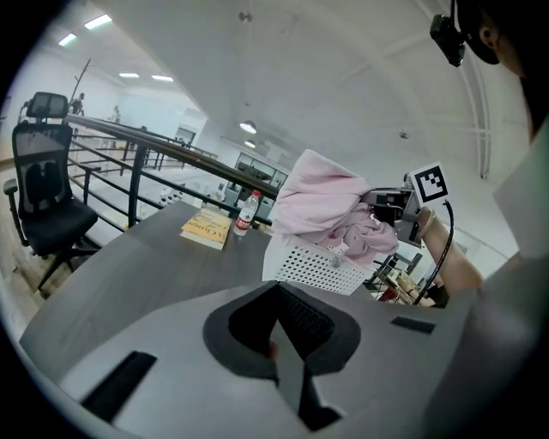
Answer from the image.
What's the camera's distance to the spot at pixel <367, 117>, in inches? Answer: I'd say 90.3 inches.
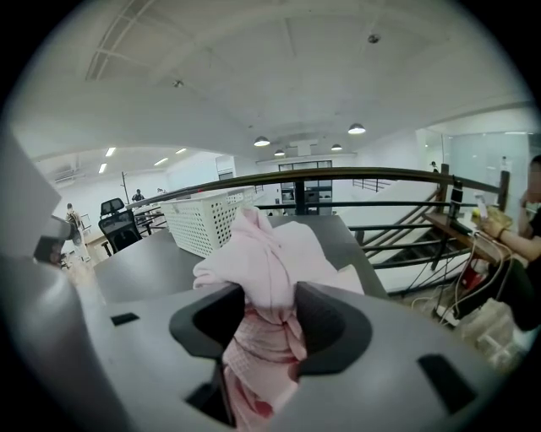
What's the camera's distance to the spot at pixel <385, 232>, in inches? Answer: I'd say 79.9 inches.
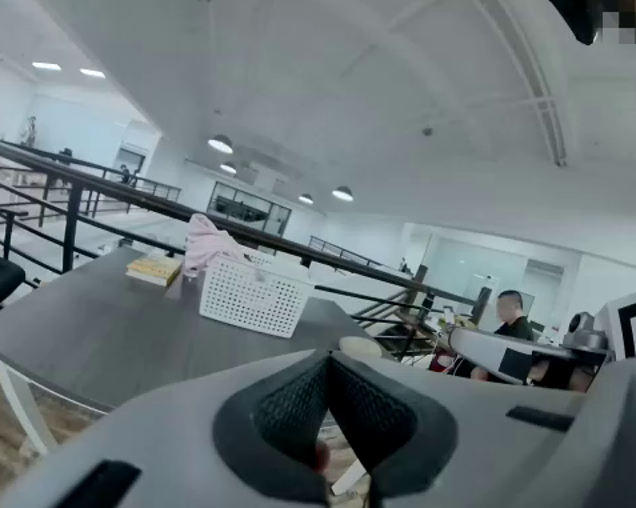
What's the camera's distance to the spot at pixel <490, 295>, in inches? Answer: I'd say 102.3 inches.
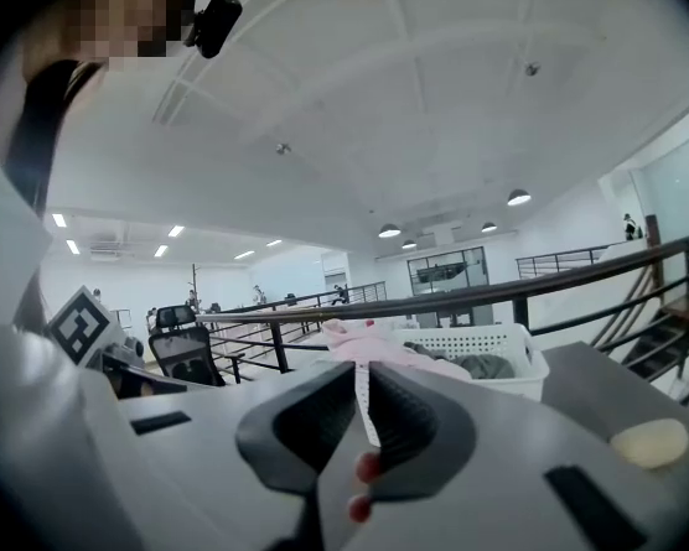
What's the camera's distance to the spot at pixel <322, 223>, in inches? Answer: I'd say 163.0 inches.
